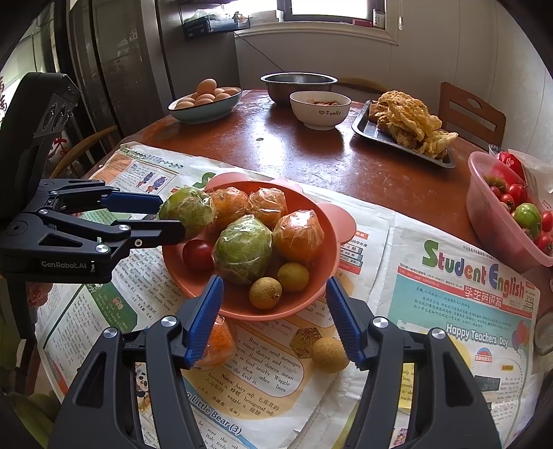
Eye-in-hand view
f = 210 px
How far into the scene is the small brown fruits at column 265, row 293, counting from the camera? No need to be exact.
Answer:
Approximately 14 centimetres.
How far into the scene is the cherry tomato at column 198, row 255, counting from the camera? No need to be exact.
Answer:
Approximately 17 centimetres.
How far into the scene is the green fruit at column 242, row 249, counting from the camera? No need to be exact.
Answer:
Approximately 15 centimetres.
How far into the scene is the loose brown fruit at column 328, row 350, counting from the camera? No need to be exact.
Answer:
Approximately 11 centimetres.
